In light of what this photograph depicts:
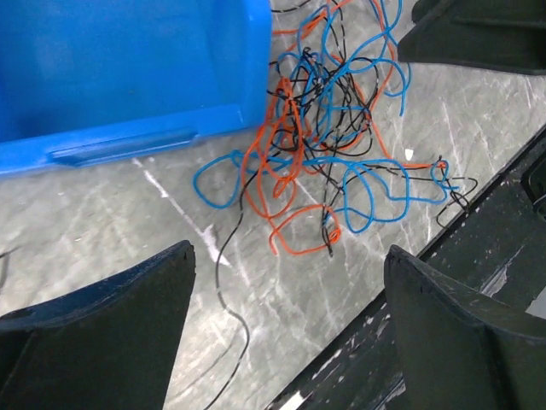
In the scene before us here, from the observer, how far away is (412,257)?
4.72 inches

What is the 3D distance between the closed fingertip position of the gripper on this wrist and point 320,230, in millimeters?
142

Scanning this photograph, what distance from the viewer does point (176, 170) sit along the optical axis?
26.2 centimetres

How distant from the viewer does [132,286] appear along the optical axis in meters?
0.10

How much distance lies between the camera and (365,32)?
0.961 feet

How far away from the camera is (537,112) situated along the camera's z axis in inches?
13.33

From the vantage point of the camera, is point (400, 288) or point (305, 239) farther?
point (305, 239)

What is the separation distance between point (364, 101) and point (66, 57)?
21.1 centimetres

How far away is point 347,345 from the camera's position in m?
0.29

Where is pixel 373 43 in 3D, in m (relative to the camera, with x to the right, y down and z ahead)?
(0.082, -0.132, 0.295)

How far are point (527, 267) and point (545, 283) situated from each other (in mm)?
30

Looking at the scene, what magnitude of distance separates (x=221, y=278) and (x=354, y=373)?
137 mm

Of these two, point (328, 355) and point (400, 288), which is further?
point (328, 355)

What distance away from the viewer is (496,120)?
32.7cm

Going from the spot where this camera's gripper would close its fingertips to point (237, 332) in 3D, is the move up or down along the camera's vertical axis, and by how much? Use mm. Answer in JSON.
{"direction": "down", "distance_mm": 76}

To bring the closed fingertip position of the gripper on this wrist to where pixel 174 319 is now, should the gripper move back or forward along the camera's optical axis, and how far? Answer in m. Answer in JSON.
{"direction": "back", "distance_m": 0.022}

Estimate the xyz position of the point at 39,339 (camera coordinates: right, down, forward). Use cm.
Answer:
(-3.9, 2.3, 6.5)

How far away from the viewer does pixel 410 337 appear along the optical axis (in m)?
0.11

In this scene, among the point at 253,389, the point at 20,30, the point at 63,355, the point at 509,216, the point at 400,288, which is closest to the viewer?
the point at 63,355

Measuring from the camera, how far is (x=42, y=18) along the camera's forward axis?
0.24 metres

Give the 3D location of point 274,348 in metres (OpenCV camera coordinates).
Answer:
(0.001, 0.110, 0.282)

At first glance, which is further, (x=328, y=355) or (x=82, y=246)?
(x=328, y=355)

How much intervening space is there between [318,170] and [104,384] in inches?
8.85

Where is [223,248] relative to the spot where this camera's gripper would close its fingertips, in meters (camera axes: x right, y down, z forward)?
(-0.042, 0.013, 0.122)

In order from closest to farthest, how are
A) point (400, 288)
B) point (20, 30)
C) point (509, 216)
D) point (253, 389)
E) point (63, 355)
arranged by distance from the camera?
point (63, 355) < point (400, 288) < point (20, 30) < point (253, 389) < point (509, 216)

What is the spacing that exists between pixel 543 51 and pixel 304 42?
16.3 centimetres

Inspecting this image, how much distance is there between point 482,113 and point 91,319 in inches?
13.85
